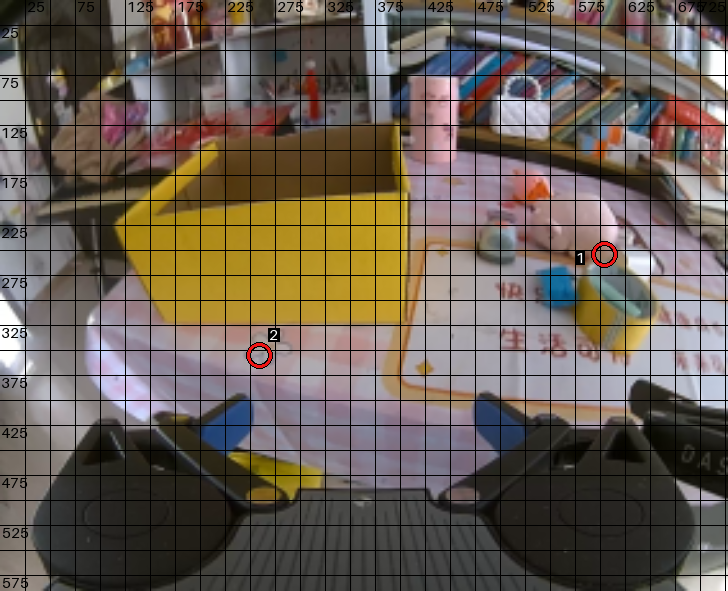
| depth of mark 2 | 27.3 centimetres |
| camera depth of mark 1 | 31.8 centimetres |
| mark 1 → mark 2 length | 38.3 centimetres |
